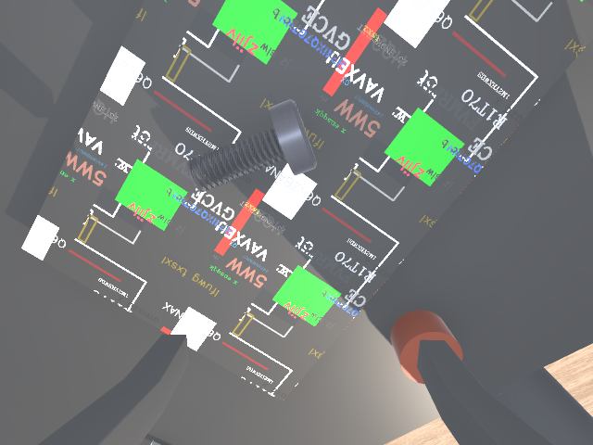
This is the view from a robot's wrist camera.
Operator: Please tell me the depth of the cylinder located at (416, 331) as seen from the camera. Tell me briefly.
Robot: It's about 0.184 meters away.
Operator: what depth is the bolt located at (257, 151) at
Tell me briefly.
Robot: Around 0.143 meters.
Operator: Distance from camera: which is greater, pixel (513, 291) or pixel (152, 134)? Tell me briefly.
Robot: It's pixel (513, 291).
